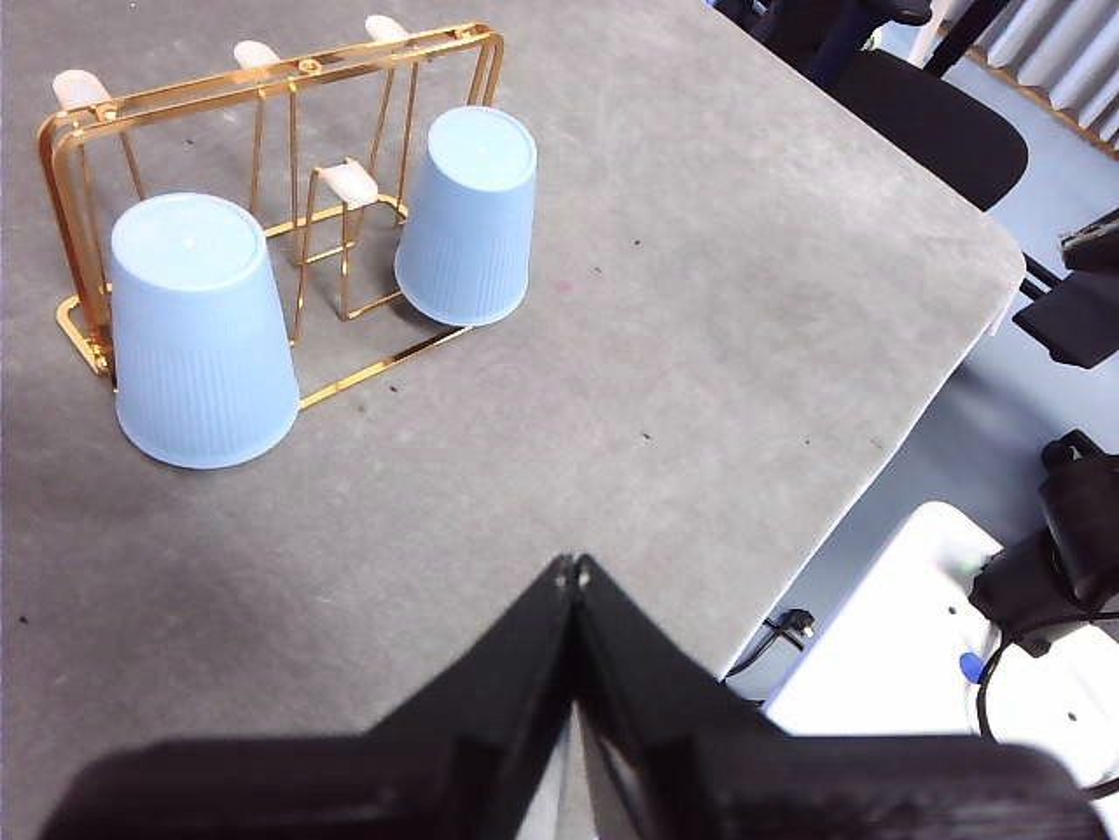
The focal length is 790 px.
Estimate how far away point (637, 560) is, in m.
0.468
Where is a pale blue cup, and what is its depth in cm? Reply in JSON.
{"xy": [207, 392], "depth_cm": 35.3}
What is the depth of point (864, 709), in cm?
46.1
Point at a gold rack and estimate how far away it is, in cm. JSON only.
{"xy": [67, 132], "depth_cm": 33.3}
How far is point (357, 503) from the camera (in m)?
0.440
